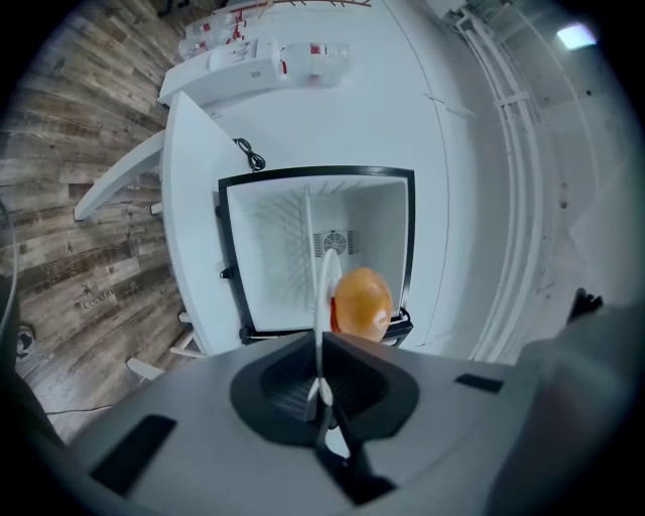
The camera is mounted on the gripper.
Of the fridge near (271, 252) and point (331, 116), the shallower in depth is the fridge near (271, 252).
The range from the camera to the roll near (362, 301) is 14.4 cm.
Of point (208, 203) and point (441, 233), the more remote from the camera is point (441, 233).
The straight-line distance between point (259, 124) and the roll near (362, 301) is 108.0 cm.
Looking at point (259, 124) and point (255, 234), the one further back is point (259, 124).
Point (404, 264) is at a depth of 37.3 cm.
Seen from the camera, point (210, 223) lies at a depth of 29.5 cm.
